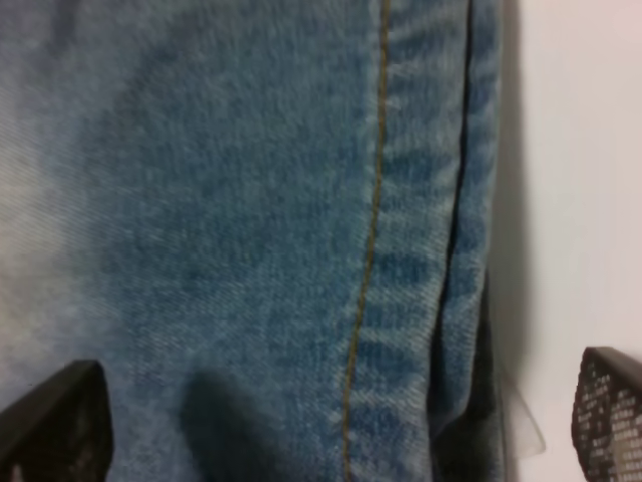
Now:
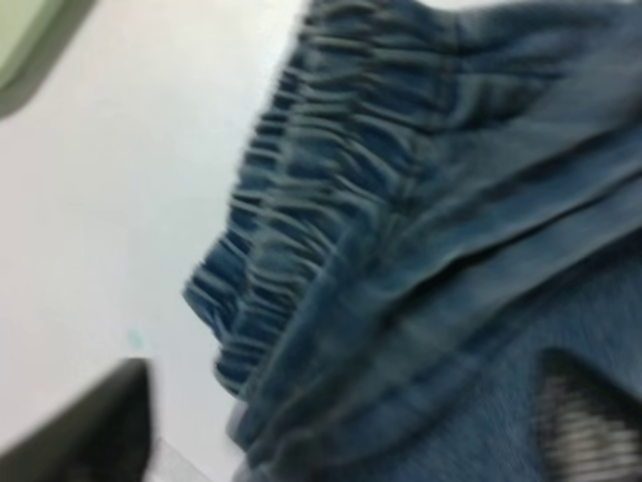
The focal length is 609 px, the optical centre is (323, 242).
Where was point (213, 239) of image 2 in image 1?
out of view
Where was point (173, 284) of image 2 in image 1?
out of view
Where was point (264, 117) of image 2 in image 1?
out of view
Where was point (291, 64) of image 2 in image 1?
out of view
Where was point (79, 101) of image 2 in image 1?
out of view
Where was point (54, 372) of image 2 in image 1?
out of view
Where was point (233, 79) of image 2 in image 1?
out of view
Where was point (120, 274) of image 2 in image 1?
out of view
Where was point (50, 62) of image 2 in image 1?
out of view
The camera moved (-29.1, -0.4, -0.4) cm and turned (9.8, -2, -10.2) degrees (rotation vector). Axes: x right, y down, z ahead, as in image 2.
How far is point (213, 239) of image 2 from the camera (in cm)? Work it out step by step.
In image 1: out of view, so can't triangulate
Depth: about 24.6 cm
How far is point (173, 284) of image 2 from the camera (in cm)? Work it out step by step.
In image 1: out of view, so can't triangulate
Depth: about 25.1 cm
